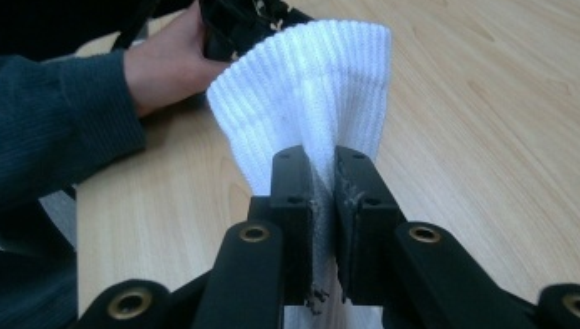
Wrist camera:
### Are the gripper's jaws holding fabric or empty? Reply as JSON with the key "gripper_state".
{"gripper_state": "holding fabric"}

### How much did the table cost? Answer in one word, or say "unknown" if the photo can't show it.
Unknown

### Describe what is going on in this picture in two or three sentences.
A black gripper is pinching a white ribbed piece of knitwear, which looks like a sock, above a light wood-grain tabletop. At the upper left, a person in a dark teal corduroy sleeve has a hand on a black device.

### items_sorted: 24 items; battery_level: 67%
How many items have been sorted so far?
24 items

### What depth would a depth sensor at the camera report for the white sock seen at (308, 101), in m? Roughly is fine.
0.11 metres

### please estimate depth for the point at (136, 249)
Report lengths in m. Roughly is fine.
0.26 metres

